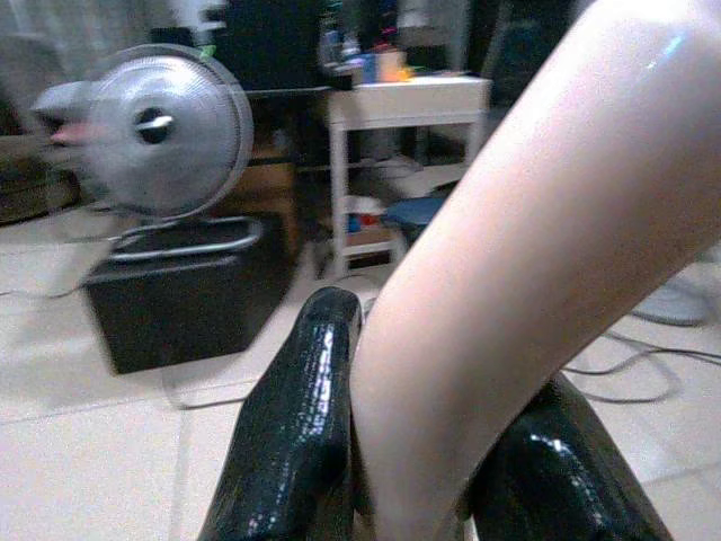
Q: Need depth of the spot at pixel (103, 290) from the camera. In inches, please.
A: 41 in
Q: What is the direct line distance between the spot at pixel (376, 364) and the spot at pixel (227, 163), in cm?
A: 111 cm
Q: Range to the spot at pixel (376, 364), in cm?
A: 6 cm
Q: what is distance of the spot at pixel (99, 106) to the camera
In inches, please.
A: 41 in
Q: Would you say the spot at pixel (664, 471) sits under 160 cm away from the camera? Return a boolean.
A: true
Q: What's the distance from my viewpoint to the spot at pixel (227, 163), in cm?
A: 109 cm
